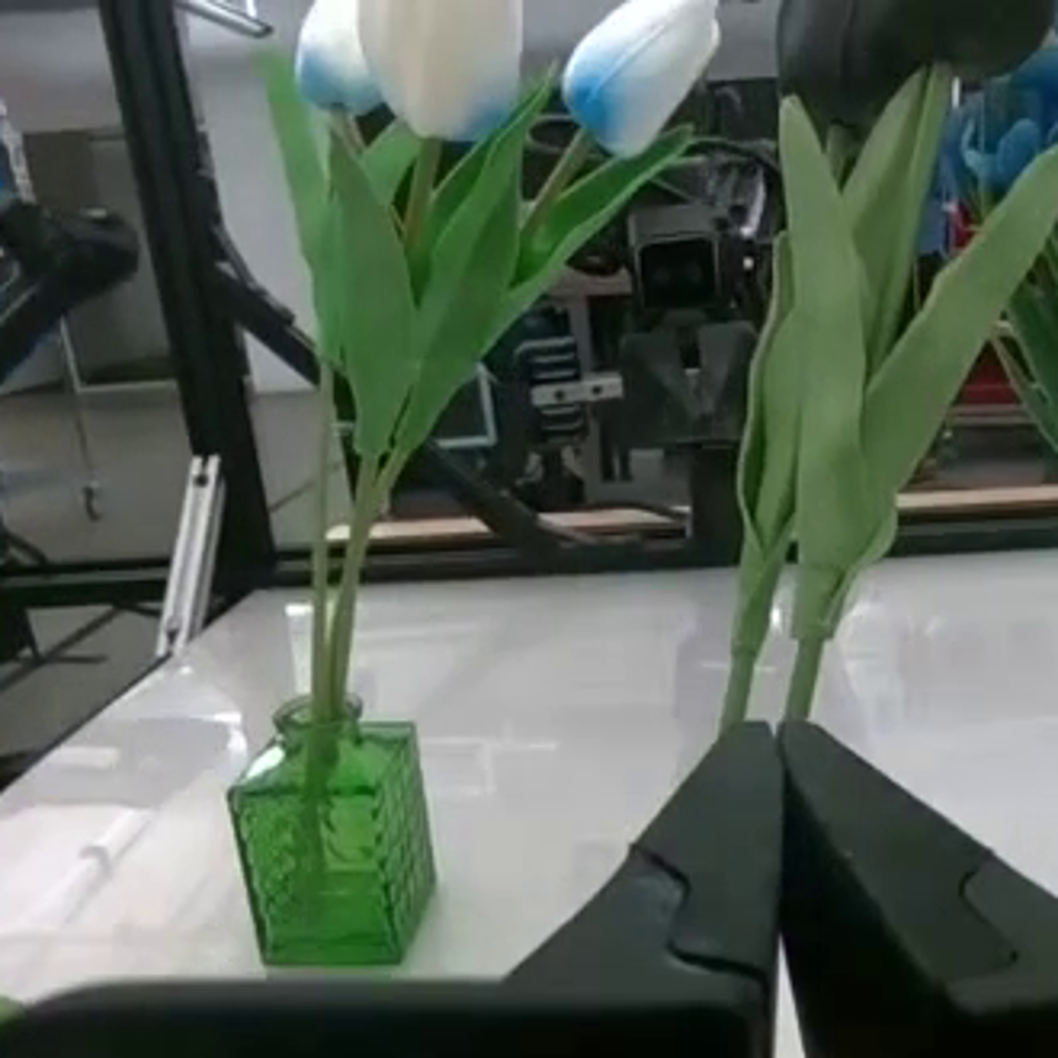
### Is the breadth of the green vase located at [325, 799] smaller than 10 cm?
yes

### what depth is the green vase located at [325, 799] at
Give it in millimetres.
about 343 mm

